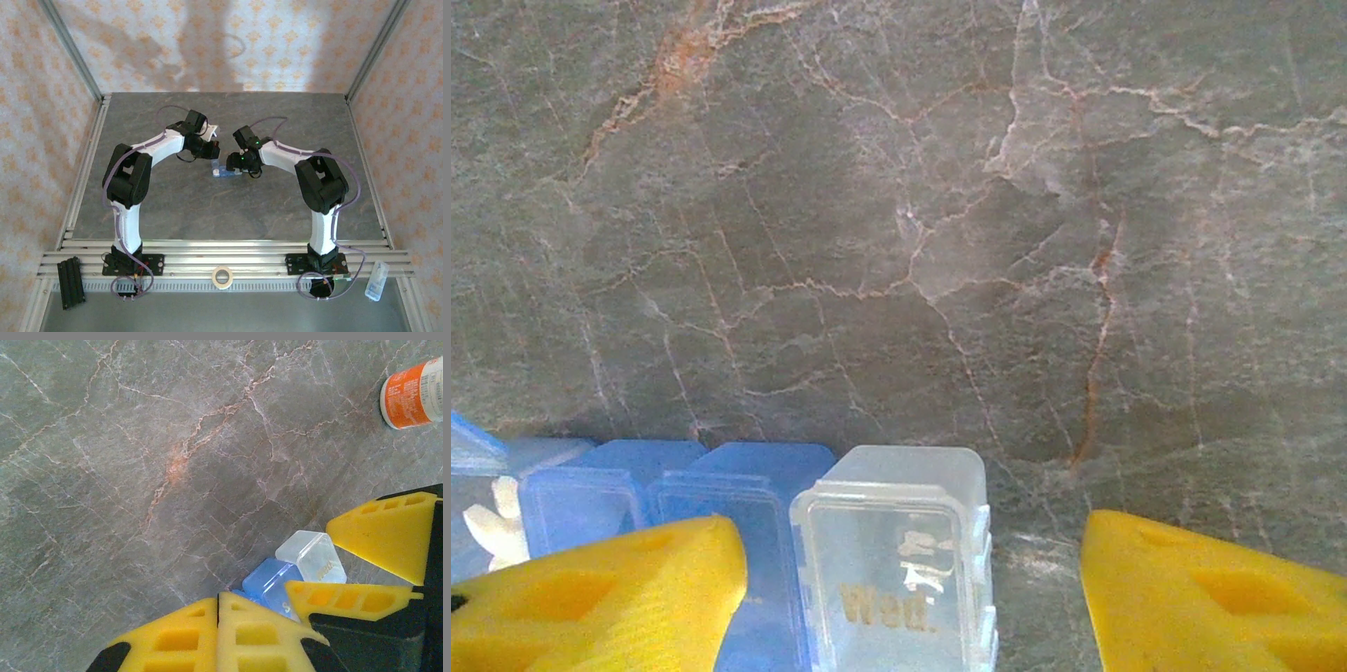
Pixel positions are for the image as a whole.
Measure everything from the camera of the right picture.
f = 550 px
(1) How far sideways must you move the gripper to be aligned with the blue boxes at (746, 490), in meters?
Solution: Should be 0.027 m left.
